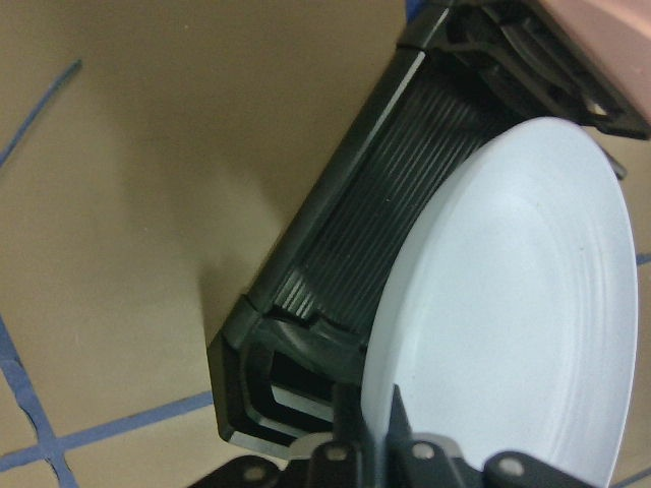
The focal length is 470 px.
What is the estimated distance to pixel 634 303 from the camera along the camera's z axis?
22.4 cm

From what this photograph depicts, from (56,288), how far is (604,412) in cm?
27.4

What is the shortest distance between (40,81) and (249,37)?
9.6 centimetres

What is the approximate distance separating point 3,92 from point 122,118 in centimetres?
4.8

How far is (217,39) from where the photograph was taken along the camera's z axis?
0.734 ft

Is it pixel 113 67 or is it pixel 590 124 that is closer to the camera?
pixel 113 67

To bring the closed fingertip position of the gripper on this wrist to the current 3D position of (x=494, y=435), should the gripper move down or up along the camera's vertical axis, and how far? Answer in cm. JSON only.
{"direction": "down", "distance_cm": 2.4}

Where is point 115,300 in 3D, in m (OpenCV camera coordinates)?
(-0.110, 0.028, 0.245)

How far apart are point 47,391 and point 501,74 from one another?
0.283 m

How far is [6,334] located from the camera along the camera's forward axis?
0.233 meters

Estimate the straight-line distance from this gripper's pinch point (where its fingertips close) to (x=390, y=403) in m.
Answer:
0.035

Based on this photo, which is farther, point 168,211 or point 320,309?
point 320,309

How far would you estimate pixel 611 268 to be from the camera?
0.714 feet

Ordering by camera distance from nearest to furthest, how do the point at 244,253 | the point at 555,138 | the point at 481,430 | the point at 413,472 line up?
the point at 413,472 < the point at 555,138 < the point at 481,430 < the point at 244,253

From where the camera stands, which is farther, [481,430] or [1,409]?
[1,409]

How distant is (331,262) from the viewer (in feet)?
0.847

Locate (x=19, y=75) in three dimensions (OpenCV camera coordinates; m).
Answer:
(-0.134, -0.074, 0.204)

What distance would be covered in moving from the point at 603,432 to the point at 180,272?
0.224 meters

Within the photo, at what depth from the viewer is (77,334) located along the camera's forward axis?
0.244 meters

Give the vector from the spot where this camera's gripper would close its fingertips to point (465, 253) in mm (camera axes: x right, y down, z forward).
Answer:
(39, -55, 16)

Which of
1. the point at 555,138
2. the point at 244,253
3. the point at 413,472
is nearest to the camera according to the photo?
the point at 413,472

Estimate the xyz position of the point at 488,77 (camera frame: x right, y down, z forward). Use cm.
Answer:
(8.0, -8.4, 23.5)

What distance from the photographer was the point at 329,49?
24.1cm

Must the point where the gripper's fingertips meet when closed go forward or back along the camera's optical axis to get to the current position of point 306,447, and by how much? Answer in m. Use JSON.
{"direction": "back", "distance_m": 0.031}

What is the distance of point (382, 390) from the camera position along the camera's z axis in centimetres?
12.8

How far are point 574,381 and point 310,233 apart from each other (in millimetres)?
149

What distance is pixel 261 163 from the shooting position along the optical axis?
9.75 inches
